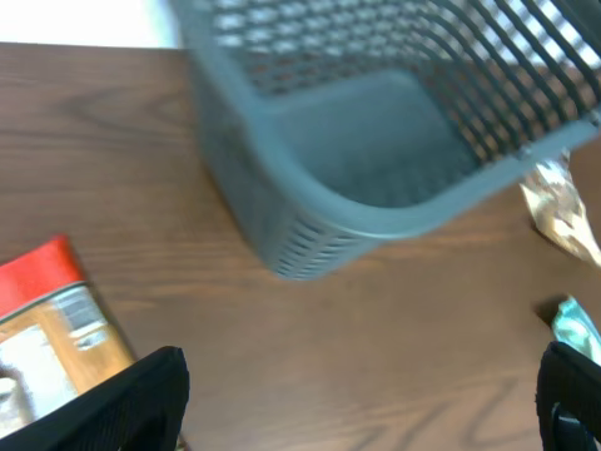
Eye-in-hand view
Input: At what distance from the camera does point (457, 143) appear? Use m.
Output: roughly 0.594m
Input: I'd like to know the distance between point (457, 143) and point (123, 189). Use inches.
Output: roughly 18.1in
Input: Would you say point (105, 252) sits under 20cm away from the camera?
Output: nope
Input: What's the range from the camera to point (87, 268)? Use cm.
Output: roughly 43.9cm
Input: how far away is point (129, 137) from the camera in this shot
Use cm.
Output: roughly 51.0cm
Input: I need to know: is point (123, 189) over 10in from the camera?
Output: yep
